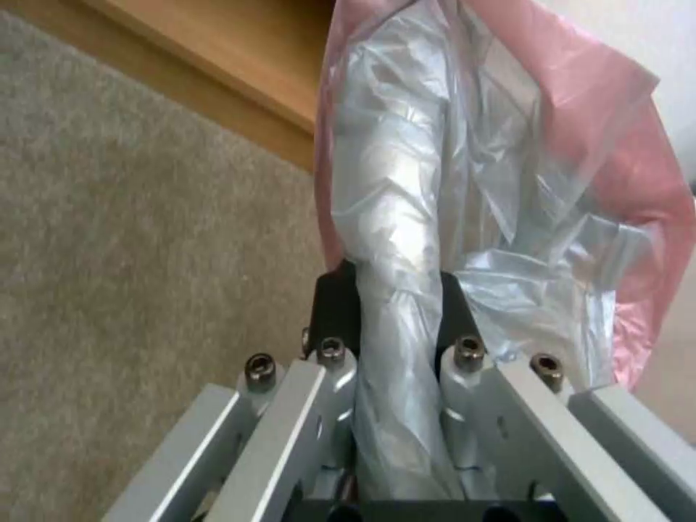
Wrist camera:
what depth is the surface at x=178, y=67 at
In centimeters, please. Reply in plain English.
The surface at x=178, y=67 is at a depth of 36.0 centimeters.
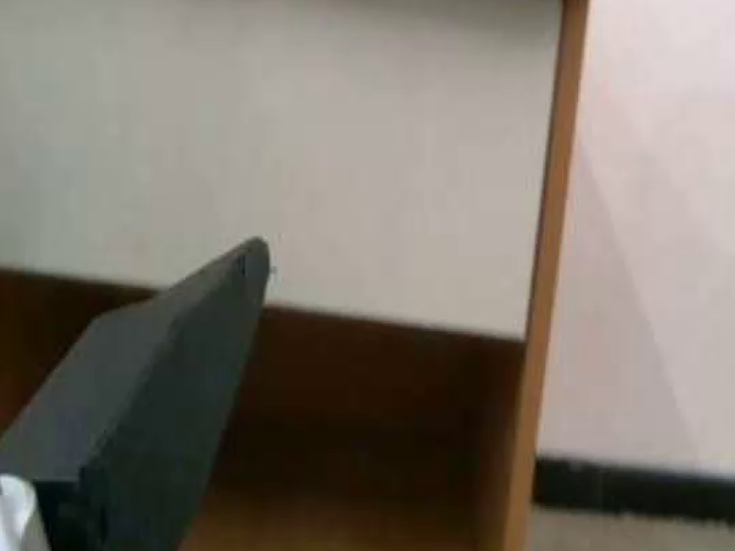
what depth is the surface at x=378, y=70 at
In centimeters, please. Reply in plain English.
The surface at x=378, y=70 is at a depth of 34.5 centimeters.
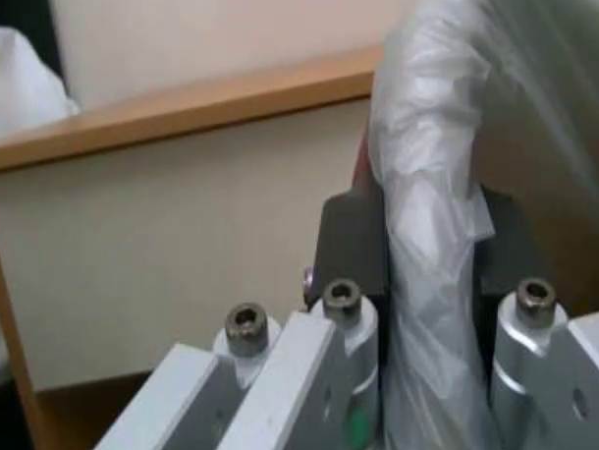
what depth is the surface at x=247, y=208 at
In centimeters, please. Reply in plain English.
The surface at x=247, y=208 is at a depth of 38.6 centimeters.
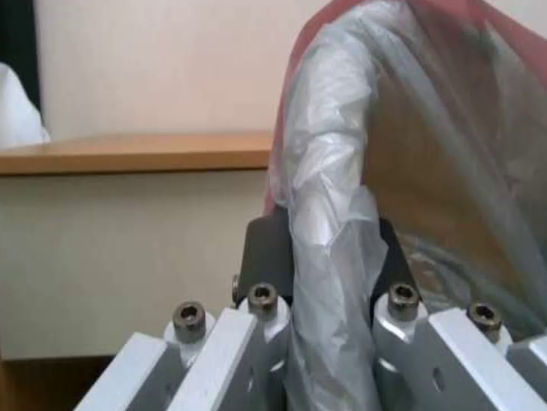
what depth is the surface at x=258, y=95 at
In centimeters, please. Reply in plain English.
The surface at x=258, y=95 is at a depth of 67.2 centimeters.
